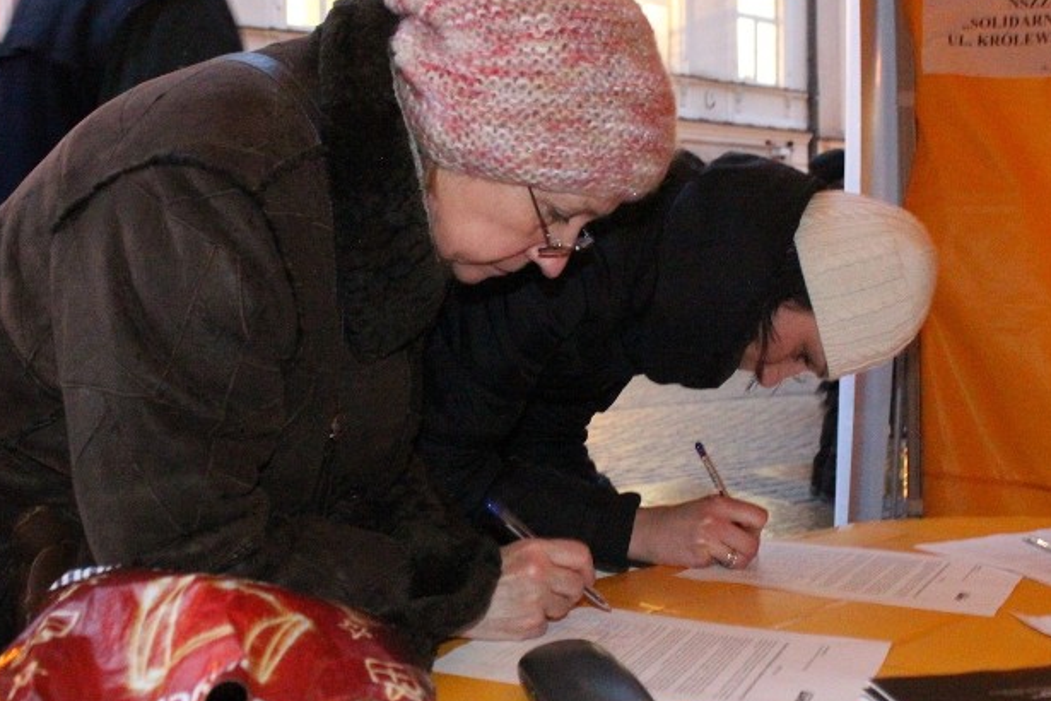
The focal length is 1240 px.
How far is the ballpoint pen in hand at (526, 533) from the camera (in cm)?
171.7
